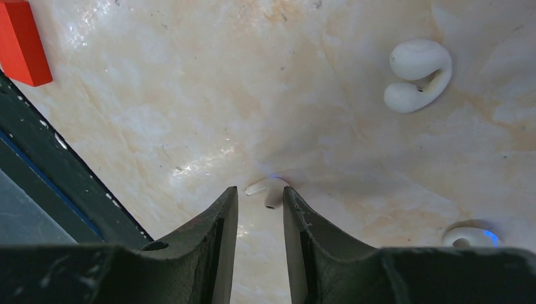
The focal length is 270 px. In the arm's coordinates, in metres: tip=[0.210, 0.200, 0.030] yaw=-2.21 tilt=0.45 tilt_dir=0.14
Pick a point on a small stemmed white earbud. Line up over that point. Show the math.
Small stemmed white earbud: pixel (272, 185)
Spot straight below the gripper: (271, 173)
Gap right in the image ~ 0.002 m
Gap up in the image ~ -0.009 m
Image right, in the arm's axes = (cos(yaw), sin(yaw)) = (cos(-2.21), sin(-2.21)) = (-0.597, -0.803)
Image up, in the arm's axes = (-sin(yaw), cos(yaw)) = (0.803, -0.597)
Move = gap right * image right + gap up * image up = 0.002 * (-0.597, -0.803) + (-0.009) * (0.803, -0.597) = (-0.008, 0.004) m
New position = tip + move = (0.210, 0.200) + (-0.008, 0.004) = (0.202, 0.204) m
Distance to move = sqrt((-0.008)**2 + 0.004**2) = 0.009 m
Lined up before moving (within 0.02 m)? 0.009 < 0.02, so yes
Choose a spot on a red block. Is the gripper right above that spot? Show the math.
Red block: pixel (23, 58)
Spot straight below the gripper: (271, 173)
Gap right in the image ~ -0.159 m
Gap up in the image ~ 0.056 m
Image right, in the arm's axes = (cos(yaw), sin(yaw)) = (cos(-2.21), sin(-2.21)) = (-0.597, -0.803)
Image up, in the arm's axes = (-sin(yaw), cos(yaw)) = (0.803, -0.597)
Move = gap right * image right + gap up * image up = -0.159 * (-0.597, -0.803) + 0.056 * (0.803, -0.597) = (0.140, 0.094) m
New position = tip + move = (0.210, 0.200) + (0.140, 0.094) = (0.350, 0.294) m
Distance to move = sqrt(0.140**2 + 0.094**2) = 0.169 m
Lined up (within 0.02 m)? 0.169 >= 0.02, so no
